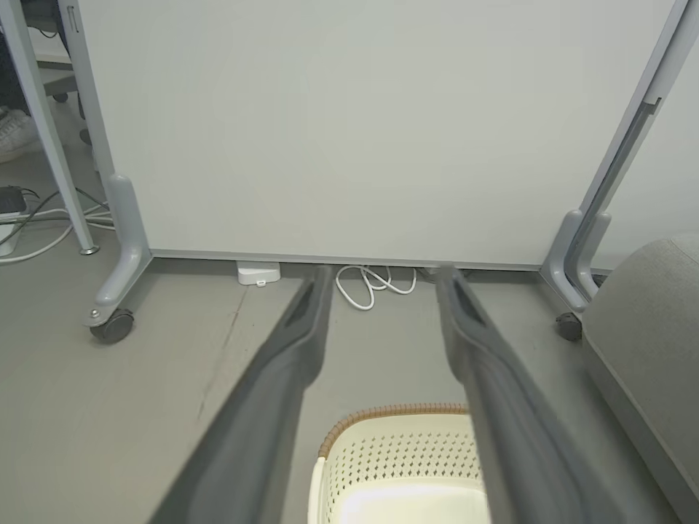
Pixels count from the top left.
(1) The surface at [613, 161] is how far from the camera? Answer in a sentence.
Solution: The z-distance from the camera to the surface at [613, 161] is 27.3 inches.
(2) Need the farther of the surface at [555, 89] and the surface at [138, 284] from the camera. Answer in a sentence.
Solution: Depth comparison of the surface at [555, 89] and the surface at [138, 284]: the farther is the surface at [138, 284].
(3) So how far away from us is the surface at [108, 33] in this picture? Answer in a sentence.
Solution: The camera depth at the surface at [108, 33] is 22.0 inches.
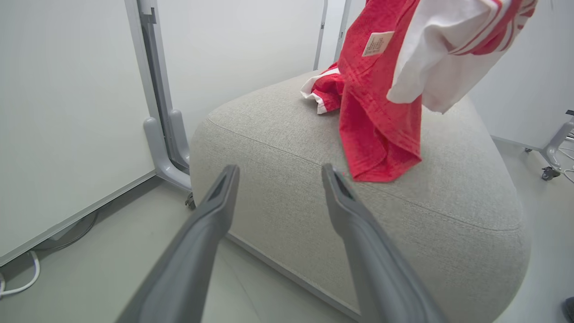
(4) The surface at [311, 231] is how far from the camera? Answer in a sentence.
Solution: The z-distance from the camera to the surface at [311, 231] is 12.5 inches.
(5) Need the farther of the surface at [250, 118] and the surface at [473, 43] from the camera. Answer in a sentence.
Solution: Depth comparison of the surface at [250, 118] and the surface at [473, 43]: the farther is the surface at [250, 118].
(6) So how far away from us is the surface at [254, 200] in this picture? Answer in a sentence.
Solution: The camera depth at the surface at [254, 200] is 14.2 inches.
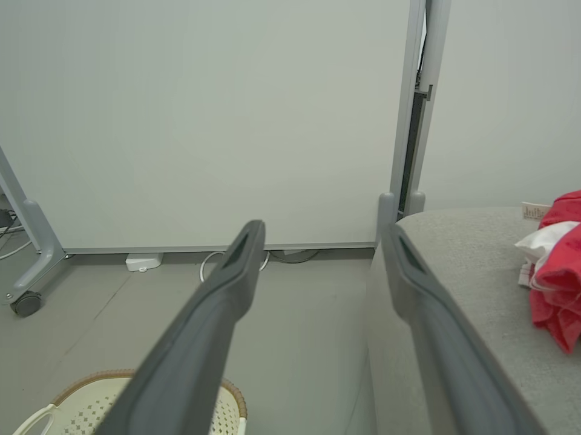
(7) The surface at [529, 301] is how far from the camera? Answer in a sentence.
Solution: The z-distance from the camera to the surface at [529, 301] is 10.1 inches.
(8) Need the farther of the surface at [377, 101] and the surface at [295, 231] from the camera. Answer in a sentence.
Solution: Depth comparison of the surface at [377, 101] and the surface at [295, 231]: the farther is the surface at [295, 231].
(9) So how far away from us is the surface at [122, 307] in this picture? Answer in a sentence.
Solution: The camera depth at the surface at [122, 307] is 31.8 inches.
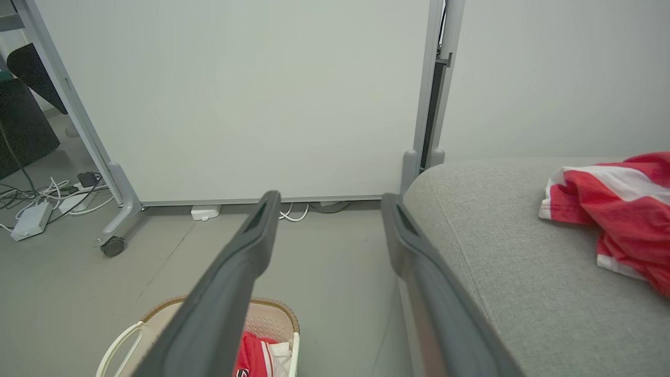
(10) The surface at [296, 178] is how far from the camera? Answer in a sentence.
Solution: The z-distance from the camera to the surface at [296, 178] is 32.5 inches.
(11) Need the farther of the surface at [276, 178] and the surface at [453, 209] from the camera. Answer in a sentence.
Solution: Depth comparison of the surface at [276, 178] and the surface at [453, 209]: the farther is the surface at [276, 178].
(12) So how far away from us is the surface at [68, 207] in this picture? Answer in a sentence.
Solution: The camera depth at the surface at [68, 207] is 40.1 inches.
